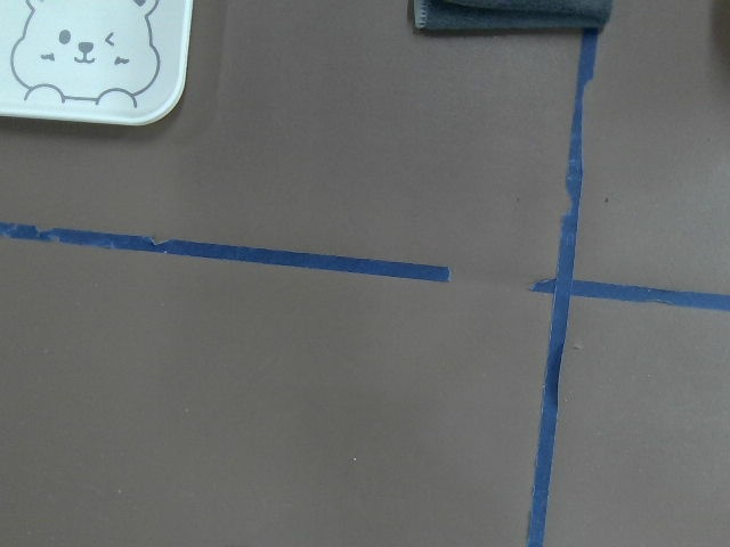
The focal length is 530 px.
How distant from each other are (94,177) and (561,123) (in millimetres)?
309

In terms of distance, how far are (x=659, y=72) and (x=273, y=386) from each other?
1.046 ft

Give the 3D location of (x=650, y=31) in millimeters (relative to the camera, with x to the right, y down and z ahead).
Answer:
(180, -153, 333)

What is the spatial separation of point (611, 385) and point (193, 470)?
27.5cm

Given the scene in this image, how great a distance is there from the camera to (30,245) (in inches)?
13.97

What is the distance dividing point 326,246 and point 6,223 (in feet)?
0.718

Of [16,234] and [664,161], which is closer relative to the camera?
[664,161]

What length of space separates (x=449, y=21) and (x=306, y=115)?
0.109m

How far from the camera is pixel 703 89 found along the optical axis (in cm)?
33.1

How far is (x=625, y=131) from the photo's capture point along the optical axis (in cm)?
33.3

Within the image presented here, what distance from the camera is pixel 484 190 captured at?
1.109 feet

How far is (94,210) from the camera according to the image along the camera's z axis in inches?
13.88

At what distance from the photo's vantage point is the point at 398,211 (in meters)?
0.341

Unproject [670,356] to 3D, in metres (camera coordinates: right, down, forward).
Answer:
(0.191, 0.053, 0.330)

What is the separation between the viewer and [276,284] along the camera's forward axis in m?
0.345

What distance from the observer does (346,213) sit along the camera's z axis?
343 mm

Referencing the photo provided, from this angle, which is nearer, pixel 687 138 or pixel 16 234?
pixel 687 138

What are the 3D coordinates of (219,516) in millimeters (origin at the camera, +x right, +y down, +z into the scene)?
(-96, 161, 345)

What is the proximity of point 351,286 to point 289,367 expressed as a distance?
6.7cm

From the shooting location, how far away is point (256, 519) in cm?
34.4
